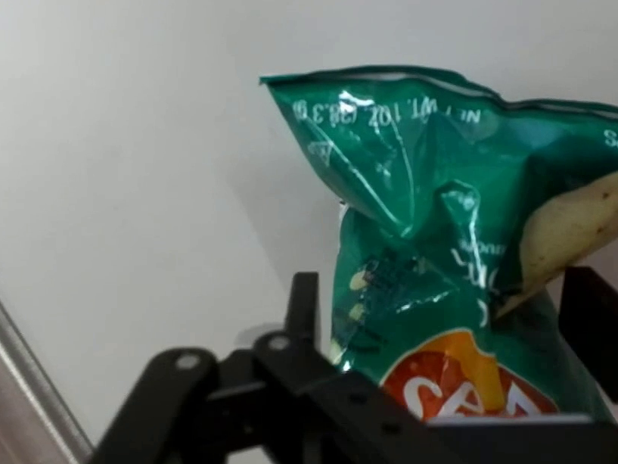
Q: Find the pack. Give the pixel, then the depth in cm.
A: (433, 188), 14.0 cm
Q: For this image, determine the depth of the red-and-orange logo at (467, 378). Measure in cm.
A: Somewhere near 15.0 cm.
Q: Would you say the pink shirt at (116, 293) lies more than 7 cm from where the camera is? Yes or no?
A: I don't see any pink shirt in this image.
Q: Find the distance between point (197, 18) and the camera. Measure in cm.
A: Roughly 19.4 cm from the viewpoint.
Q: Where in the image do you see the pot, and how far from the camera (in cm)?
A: I can't see the pot here.
Q: What's the distance from my viewpoint to point (594, 281) (cm)?
A: Estimated at 14.6 cm.
